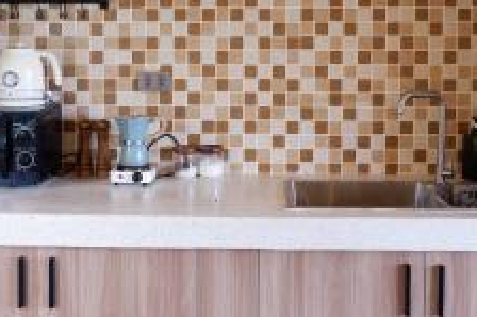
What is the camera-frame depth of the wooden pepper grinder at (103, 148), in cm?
272.1
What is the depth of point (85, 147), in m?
2.71
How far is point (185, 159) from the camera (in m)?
2.65
